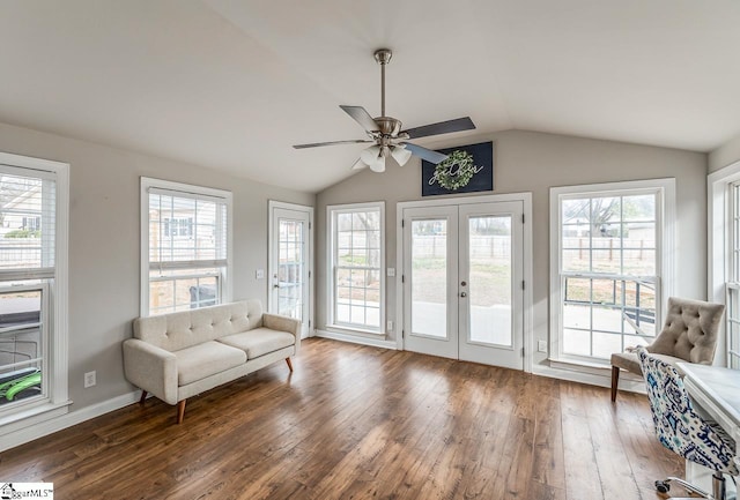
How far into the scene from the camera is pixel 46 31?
1.83 meters

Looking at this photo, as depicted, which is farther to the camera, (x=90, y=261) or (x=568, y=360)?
(x=568, y=360)

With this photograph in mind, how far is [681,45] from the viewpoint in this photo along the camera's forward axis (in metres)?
1.70

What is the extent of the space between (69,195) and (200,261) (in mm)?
1307

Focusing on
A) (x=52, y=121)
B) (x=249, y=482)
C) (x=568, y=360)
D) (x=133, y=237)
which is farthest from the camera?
(x=568, y=360)

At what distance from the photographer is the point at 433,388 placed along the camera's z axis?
3.46m

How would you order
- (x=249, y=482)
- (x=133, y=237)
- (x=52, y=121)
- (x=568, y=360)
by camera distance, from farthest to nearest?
1. (x=568, y=360)
2. (x=133, y=237)
3. (x=52, y=121)
4. (x=249, y=482)

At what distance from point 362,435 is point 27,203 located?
3.10 metres

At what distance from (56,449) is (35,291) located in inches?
46.3

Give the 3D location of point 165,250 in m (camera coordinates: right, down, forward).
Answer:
(-2.10, 0.00, 3.43)

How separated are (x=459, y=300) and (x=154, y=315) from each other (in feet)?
11.3

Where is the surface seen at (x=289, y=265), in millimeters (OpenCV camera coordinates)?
(-1206, 226, 5000)

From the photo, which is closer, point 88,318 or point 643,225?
point 88,318

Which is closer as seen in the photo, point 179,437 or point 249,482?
point 249,482

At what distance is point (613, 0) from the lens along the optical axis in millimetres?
1491

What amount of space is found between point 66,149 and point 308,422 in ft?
9.73

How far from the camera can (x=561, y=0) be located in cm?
157

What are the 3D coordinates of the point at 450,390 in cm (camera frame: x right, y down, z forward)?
(82, 144, 341)

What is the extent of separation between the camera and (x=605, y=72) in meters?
2.13

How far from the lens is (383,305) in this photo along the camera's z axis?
4.87m

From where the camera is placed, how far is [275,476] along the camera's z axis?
213 cm

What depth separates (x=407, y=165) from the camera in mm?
4656

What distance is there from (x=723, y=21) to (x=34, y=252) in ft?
14.4
